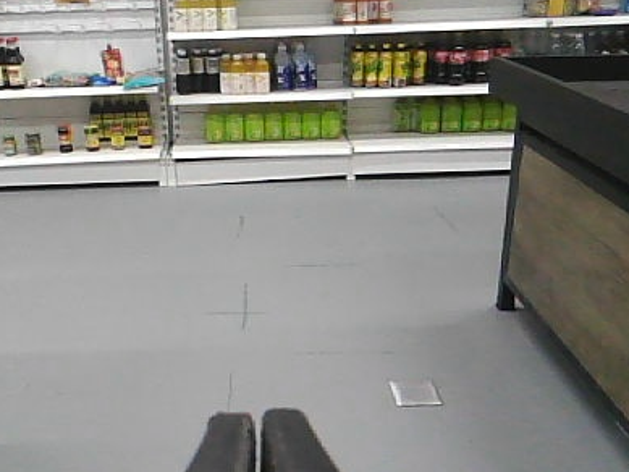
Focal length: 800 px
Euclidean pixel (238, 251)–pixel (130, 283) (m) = 0.48
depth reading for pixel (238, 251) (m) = 3.07
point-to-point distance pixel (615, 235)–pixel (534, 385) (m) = 0.52
